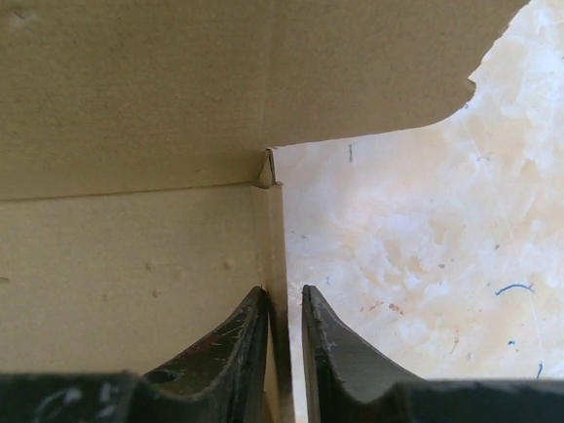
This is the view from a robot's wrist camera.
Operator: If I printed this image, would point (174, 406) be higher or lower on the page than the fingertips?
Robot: lower
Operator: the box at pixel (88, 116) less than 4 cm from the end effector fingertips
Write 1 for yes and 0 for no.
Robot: 0
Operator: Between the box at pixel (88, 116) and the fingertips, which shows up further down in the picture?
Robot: the fingertips
